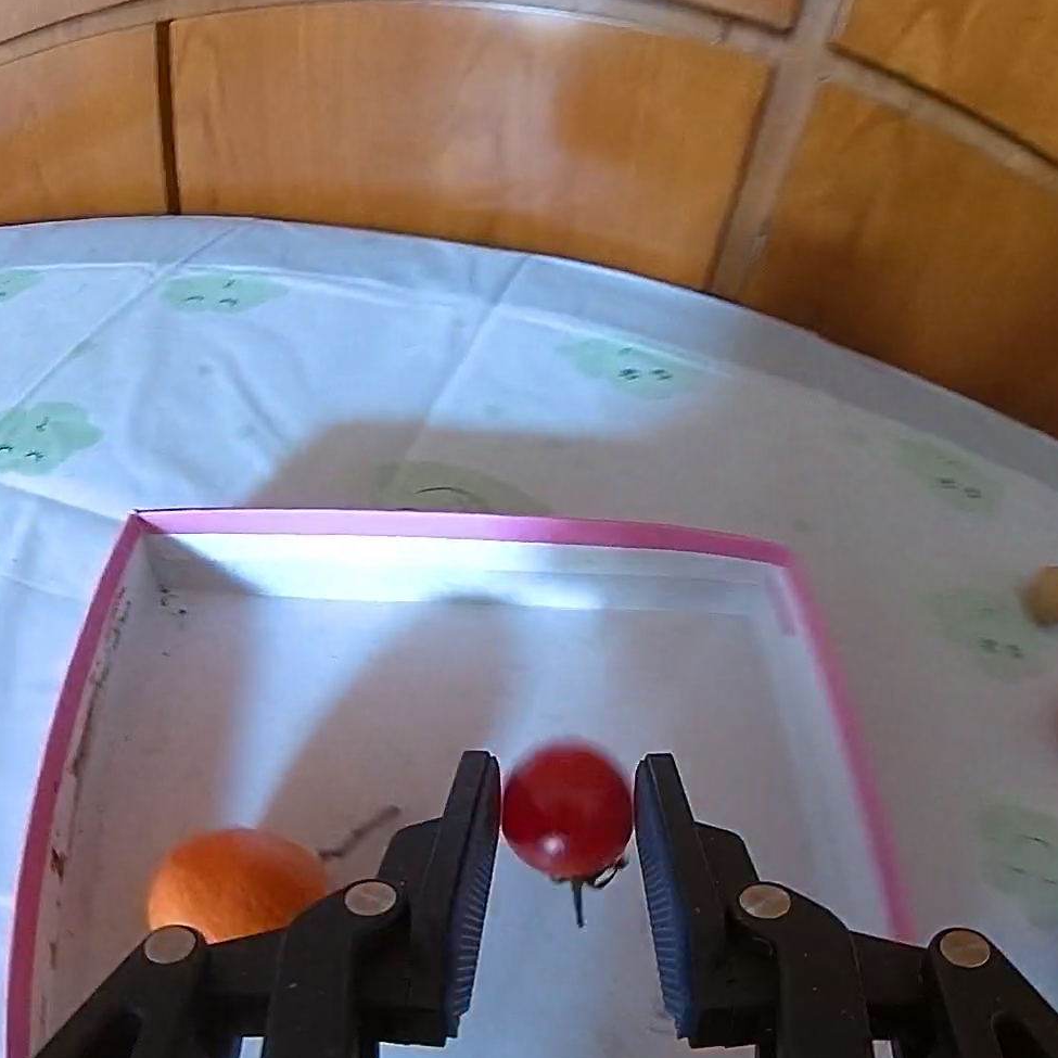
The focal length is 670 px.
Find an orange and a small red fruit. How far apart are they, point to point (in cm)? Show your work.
Orange: at (229, 884), depth ≈ 9.5 cm
Small red fruit: at (566, 797), depth ≈ 10.5 cm
Difference across the image ≈ 5.9 cm
Depth difference = 10.5 - 9.5 = 1.0 cm
Total distance = √(difference across the image² + depth difference²) = √(5.9² + 1.0²) = 6.0 cm
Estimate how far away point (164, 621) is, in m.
0.16
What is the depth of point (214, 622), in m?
0.17
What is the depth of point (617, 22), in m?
0.24
